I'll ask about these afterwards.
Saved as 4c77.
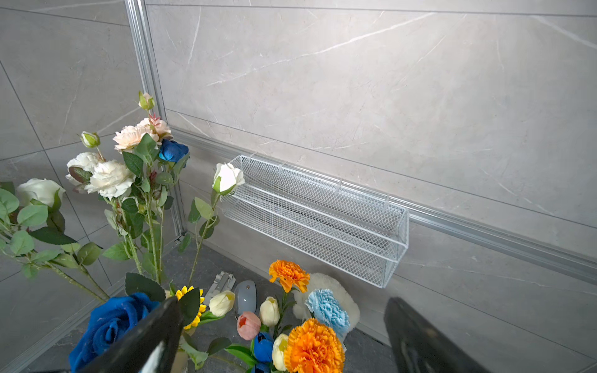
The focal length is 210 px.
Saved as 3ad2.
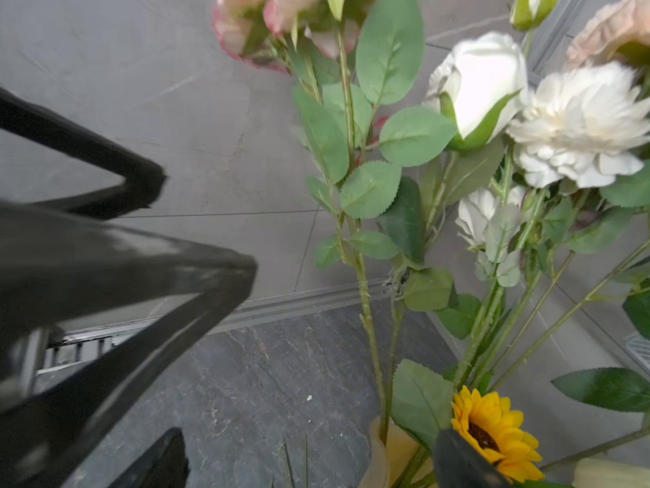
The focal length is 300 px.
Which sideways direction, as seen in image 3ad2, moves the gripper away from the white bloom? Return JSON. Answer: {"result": "left"}
